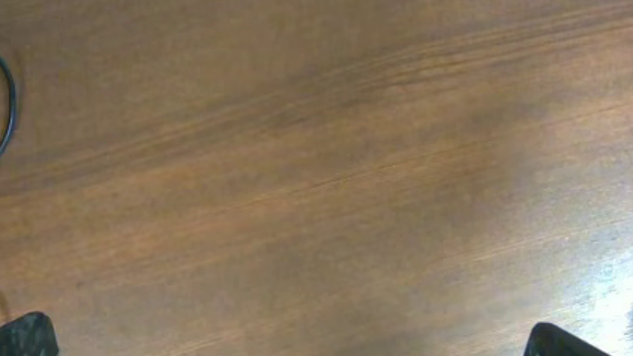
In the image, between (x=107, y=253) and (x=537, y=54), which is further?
(x=537, y=54)

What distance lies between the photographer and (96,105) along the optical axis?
1.486ft

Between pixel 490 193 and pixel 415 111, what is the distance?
103 millimetres

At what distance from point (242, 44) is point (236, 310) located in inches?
9.81

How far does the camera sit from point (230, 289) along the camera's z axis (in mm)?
435

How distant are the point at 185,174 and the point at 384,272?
20.2 cm

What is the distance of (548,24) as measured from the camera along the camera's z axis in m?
0.486

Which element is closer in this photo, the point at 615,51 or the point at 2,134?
the point at 2,134

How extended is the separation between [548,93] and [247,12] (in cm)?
30.2

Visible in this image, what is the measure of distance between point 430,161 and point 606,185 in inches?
6.60

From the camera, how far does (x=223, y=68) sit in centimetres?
46.4

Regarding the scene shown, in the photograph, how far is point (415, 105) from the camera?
0.468 m

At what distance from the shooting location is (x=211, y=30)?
46.9 cm

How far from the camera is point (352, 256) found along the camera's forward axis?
44.5 centimetres

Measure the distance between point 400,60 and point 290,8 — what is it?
11.9 centimetres

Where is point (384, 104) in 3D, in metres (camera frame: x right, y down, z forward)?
(0.064, -0.070, 0.466)

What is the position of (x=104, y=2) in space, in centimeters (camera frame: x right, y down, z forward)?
(-20.9, -17.3, 46.9)

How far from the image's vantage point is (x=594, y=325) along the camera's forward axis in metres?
0.446

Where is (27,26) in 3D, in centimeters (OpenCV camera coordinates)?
(-28.2, -14.8, 46.2)

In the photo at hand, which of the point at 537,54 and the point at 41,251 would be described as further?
the point at 537,54

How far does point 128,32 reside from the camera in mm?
465
